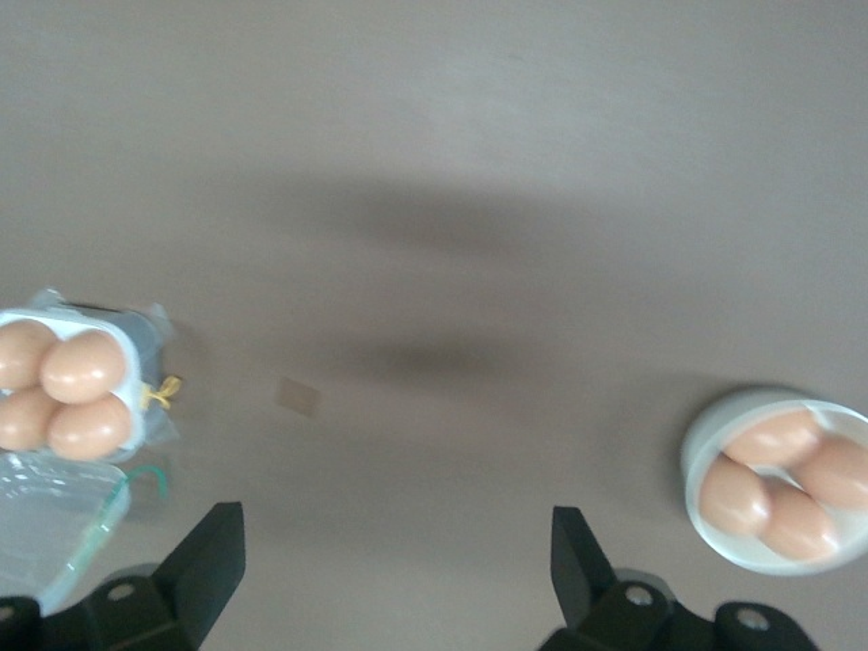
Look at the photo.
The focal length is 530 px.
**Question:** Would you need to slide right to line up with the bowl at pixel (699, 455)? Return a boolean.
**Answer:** True

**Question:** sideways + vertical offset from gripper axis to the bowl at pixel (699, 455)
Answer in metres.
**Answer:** Right 0.175 metres, down 0.038 metres

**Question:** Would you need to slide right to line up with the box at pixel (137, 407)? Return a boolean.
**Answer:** False

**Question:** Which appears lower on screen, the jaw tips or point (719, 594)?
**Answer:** Point (719, 594)

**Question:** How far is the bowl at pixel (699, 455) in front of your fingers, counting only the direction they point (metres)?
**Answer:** 0.155 metres

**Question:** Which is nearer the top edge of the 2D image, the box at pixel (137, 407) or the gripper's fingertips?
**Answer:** The box at pixel (137, 407)

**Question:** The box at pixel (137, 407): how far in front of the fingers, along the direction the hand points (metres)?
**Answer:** 0.192 metres

